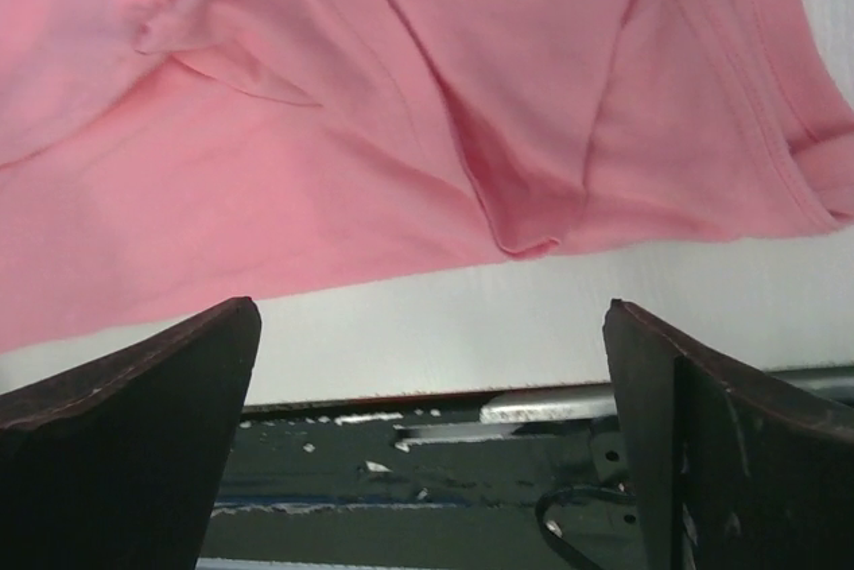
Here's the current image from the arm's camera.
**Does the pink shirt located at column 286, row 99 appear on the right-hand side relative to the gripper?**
no

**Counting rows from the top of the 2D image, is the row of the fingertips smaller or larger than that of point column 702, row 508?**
smaller

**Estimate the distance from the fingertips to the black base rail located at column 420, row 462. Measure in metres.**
~0.197 metres

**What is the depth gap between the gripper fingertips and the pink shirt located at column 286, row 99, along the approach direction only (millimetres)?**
~122 millimetres

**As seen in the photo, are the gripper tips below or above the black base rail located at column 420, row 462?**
above

